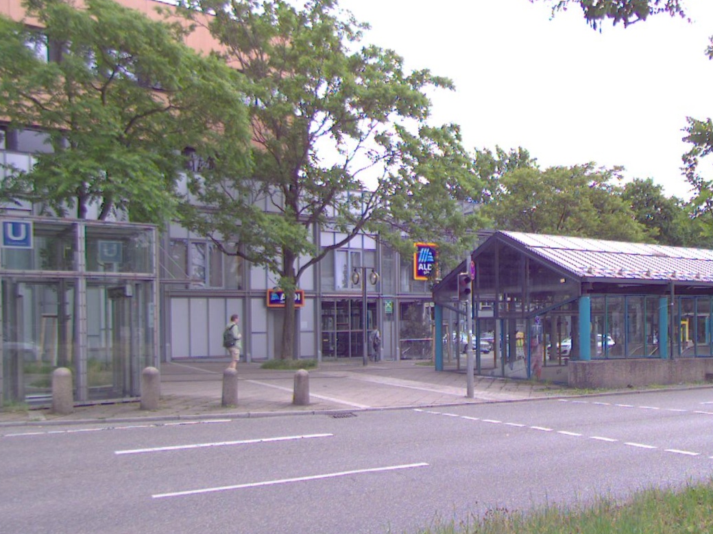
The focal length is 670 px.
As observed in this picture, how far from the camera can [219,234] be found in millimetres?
30175

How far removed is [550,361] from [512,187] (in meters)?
9.54

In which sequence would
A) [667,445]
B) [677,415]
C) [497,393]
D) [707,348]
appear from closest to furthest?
[667,445] < [677,415] < [497,393] < [707,348]

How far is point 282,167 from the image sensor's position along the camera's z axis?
1042 inches

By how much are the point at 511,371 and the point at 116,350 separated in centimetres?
1138

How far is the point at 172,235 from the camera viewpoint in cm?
2938

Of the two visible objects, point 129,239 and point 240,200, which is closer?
point 129,239

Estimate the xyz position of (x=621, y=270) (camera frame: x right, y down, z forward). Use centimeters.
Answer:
(775, 7, 1899)

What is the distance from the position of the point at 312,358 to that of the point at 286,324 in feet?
5.14

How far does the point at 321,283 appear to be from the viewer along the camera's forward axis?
107 feet

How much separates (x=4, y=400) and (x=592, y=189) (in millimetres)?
26923

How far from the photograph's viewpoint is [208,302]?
29.8m

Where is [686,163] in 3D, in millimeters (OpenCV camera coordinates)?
(2486, -762, 4864)

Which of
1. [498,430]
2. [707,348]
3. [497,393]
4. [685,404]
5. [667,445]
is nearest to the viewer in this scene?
[667,445]

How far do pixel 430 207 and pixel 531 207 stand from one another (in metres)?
9.10

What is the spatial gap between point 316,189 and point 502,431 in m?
20.3

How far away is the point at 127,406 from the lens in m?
13.2

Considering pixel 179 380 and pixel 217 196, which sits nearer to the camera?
pixel 179 380

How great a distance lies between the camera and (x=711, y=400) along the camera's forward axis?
13.4 meters

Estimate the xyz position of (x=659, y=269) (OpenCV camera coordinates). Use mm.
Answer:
(9541, 41, 20262)

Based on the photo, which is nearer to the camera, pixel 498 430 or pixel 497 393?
pixel 498 430

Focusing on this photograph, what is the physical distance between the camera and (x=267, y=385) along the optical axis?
57.5 feet

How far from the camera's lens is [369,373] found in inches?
841
